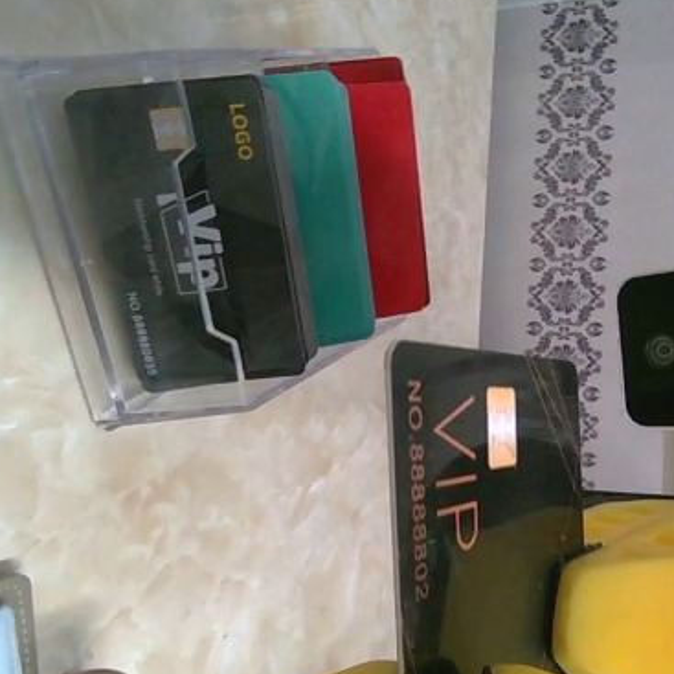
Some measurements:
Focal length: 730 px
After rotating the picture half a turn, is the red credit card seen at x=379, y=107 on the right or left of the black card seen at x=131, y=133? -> left
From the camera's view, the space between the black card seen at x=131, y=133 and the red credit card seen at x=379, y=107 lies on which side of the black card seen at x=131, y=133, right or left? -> right
